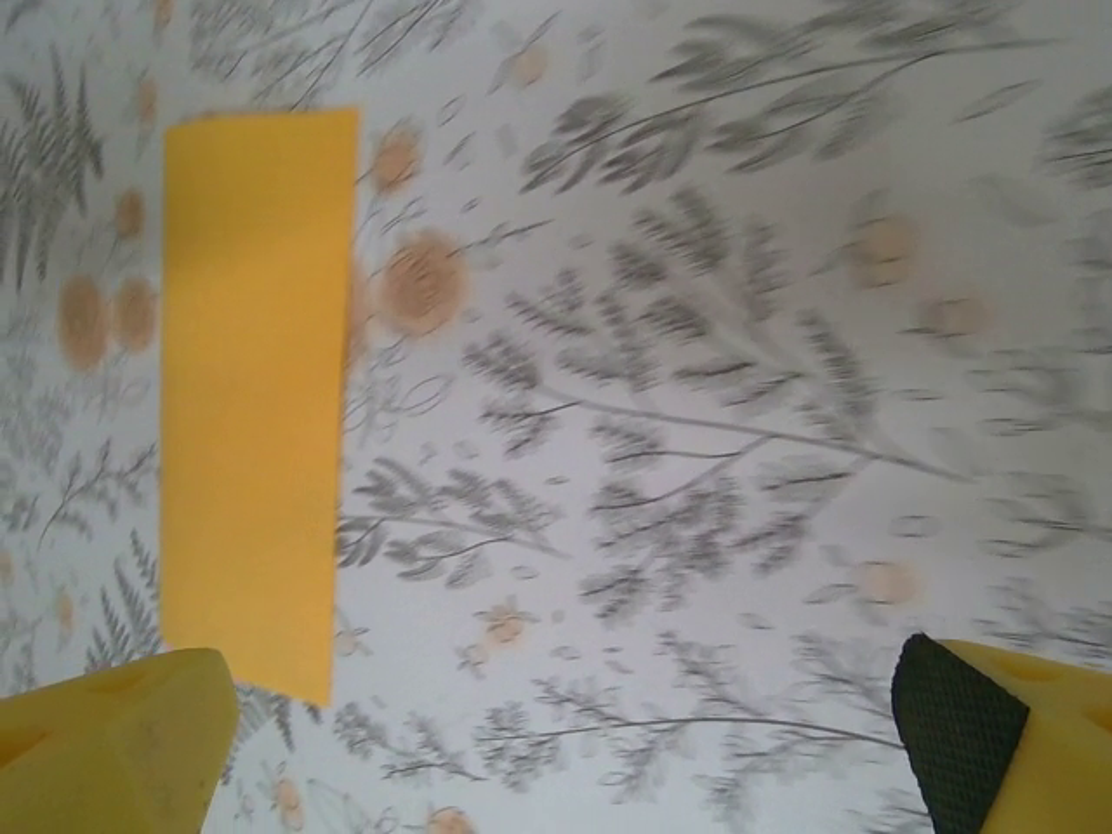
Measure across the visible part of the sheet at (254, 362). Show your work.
Actual size ≈ 19.7 cm
Edge pixels: (246, 681), (261, 115)
Size in the image = sqrt((261 - 246)^2 + (681 - 115)^2) = 566 px
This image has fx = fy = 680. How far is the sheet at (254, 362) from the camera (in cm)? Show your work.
Depth = focal length * actual size / size in the image = 680 * 19.7 / 566 = 23.7 cm
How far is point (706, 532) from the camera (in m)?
0.156
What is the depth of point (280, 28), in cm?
21.8
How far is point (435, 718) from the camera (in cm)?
20.0
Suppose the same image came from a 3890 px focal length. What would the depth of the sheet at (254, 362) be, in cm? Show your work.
Depth = focal length * actual size / size in the image = 3890 * 19.7 / 566 = 135.4 cm
